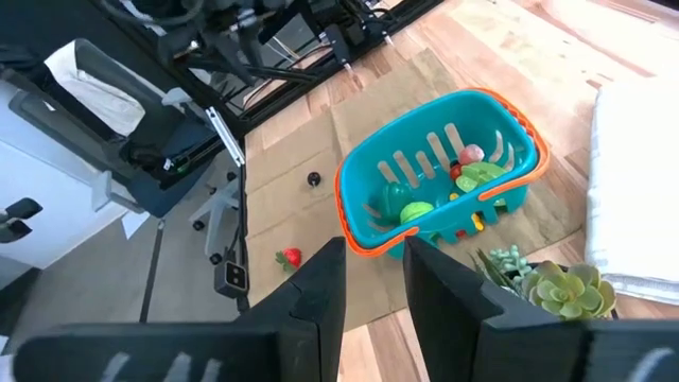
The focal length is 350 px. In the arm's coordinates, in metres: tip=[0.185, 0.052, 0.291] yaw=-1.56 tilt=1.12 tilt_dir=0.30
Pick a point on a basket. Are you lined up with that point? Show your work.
Basket: pixel (440, 169)
Going straight down, the gripper lands: below the image
Gap right in the image ≈ -0.031 m
Gap up in the image ≈ 0.287 m
Image right, in the arm's axes = (cos(yaw), sin(yaw)) = (cos(-1.56), sin(-1.56)) = (0.011, -1.000)
Image up, in the arm's axes = (-sin(yaw), cos(yaw)) = (1.000, 0.011)
Move = gap right × image right + gap up × image up = -0.031 × (0.011, -1.000) + 0.287 × (1.000, 0.011) = (0.287, 0.034) m
New position = tip + move = (0.185, 0.052) + (0.287, 0.034) = (0.472, 0.086) m
Distance to move = √(0.287² + 0.034²) = 0.289 m
Lined up (within 0.02 m)? 0.289 ≥ 0.02, so no
